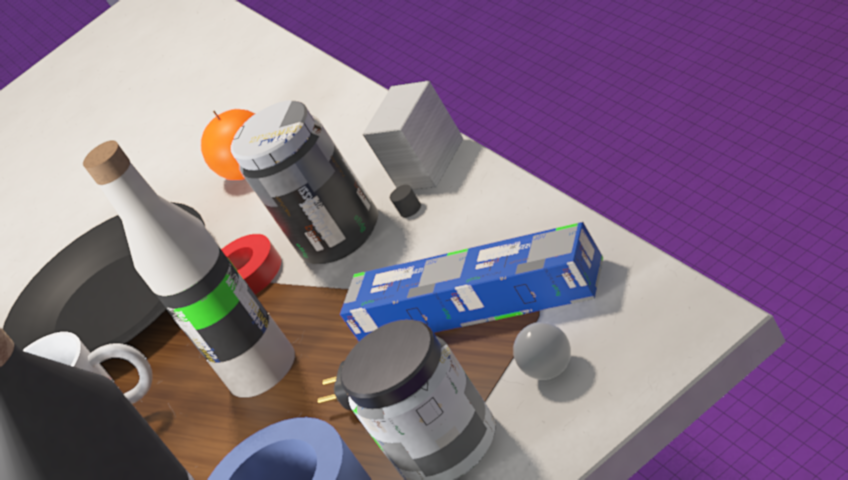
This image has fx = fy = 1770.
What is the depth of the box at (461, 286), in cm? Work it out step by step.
Actual size ≈ 20.3 cm
Endpoints: (341, 312), (603, 257)
Apparent size = √((603 - 341)² + (312 - 257)²) = 268 px
Distance = focal length × actual size / apparent size = 1770 × 20.3 / 268 = 134.1 cm
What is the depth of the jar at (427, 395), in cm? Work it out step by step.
Actual size ≈ 7.4 cm
Endpoints: (371, 433), (464, 372)
Apparent size = √((464 - 371)² + (433 - 372)²) = 111 px
Distance = focal length × actual size / apparent size = 1770 × 7.4 / 111 = 118.0 cm
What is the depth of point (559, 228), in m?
1.28
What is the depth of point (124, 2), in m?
2.10
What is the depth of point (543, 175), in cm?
279.1
